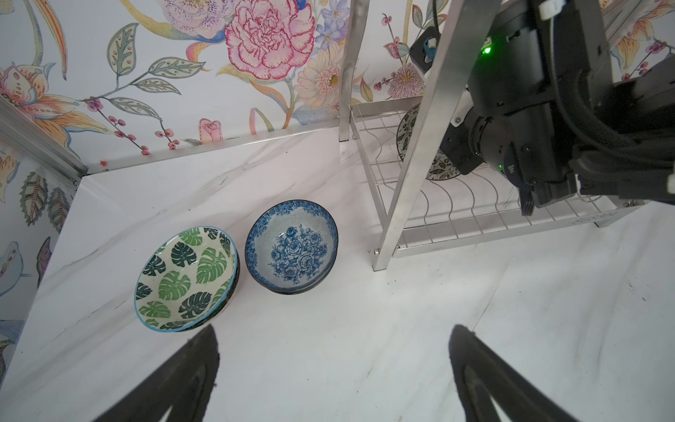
Q1. how far are the fingertips from the blue floral bowl at column 291, row 242? No need to be exact.
A1. 25 cm

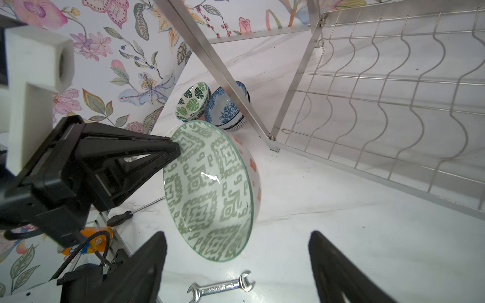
Q2. how far are the fingertips from the dish rack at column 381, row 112? No need to be exact.
A2. 33 cm

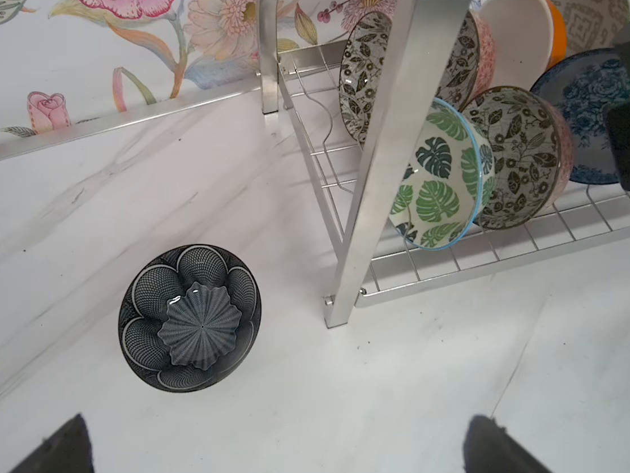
Q3. how far are the fingertips from the dark patterned bowl at column 191, row 304? No need to be exact.
A3. 27 cm

